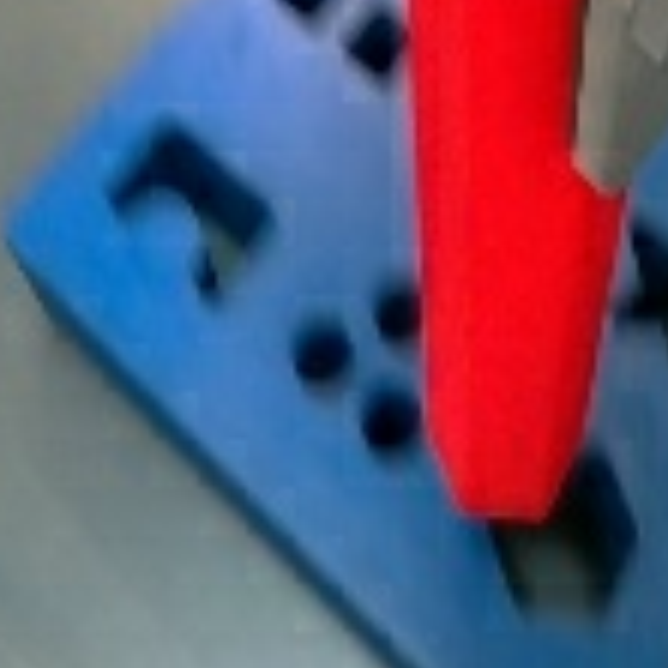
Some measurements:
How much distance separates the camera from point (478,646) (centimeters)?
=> 25.9 cm
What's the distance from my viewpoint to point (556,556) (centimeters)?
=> 31.0 cm
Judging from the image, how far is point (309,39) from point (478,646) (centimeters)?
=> 16.5 cm
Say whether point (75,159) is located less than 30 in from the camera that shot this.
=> Yes
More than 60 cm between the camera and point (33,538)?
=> No
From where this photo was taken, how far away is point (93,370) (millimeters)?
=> 353 mm
